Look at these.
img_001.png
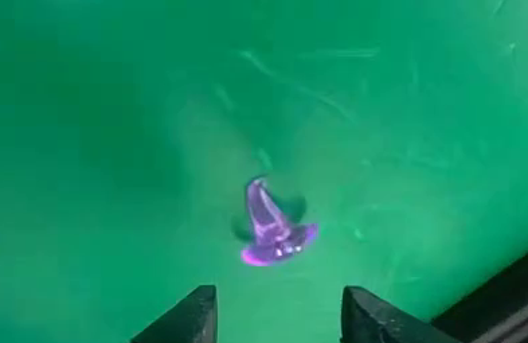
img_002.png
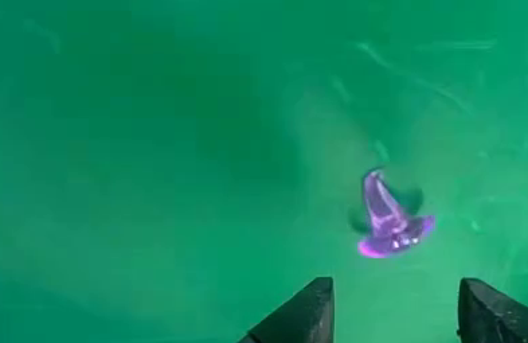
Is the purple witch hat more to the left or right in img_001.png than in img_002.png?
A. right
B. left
B
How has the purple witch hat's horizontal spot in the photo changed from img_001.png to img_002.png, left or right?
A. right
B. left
A
